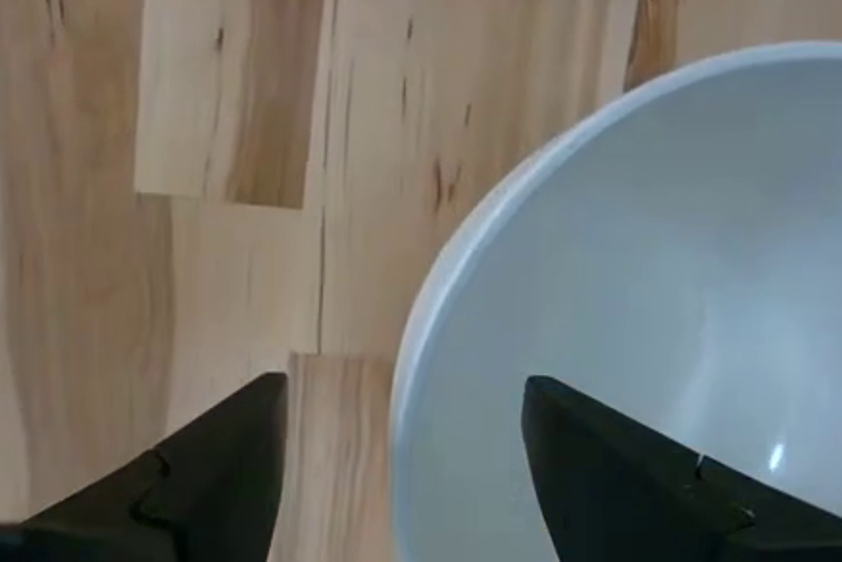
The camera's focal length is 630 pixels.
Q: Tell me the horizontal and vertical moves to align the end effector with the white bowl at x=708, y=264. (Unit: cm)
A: right by 8.4 cm, then up by 0.7 cm
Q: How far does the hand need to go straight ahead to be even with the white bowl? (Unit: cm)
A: 6.4 cm
